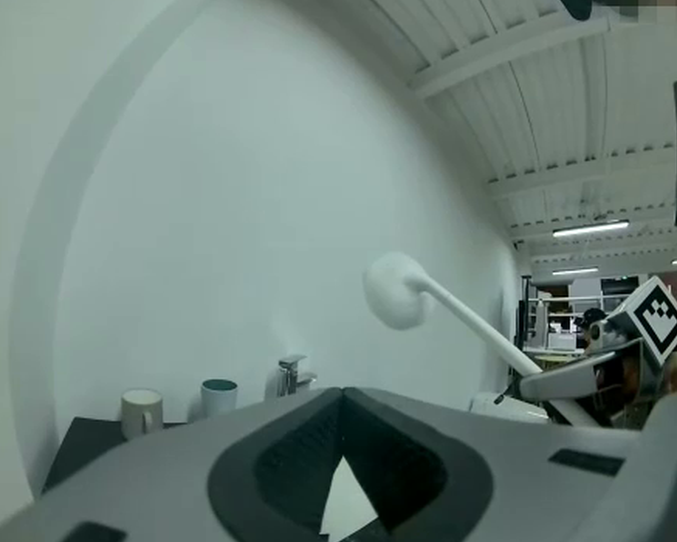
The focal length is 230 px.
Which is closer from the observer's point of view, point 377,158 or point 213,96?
point 213,96

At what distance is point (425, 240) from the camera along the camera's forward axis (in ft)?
4.47

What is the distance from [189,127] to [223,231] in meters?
0.32

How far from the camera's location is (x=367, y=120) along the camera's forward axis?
1.09 m

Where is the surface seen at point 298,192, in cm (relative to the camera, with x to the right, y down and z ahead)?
(-14.2, -27.5, 79.0)

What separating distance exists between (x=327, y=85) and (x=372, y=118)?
12.20 inches

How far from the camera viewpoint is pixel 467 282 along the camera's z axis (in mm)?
1799

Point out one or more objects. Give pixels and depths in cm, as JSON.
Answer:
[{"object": "brush", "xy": [392, 290], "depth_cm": 32.5}]

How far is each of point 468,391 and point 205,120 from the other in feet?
7.95

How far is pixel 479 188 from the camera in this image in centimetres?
235.6

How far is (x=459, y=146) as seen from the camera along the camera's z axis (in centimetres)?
206.2

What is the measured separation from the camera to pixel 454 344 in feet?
5.05

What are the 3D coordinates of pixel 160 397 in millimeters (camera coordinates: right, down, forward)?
(-409, 288, 423)

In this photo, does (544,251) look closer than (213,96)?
No

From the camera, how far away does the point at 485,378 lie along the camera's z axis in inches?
80.69

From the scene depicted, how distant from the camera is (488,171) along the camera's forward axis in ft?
7.88

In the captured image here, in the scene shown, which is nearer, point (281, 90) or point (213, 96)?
point (213, 96)

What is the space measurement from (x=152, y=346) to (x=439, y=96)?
7.904 feet
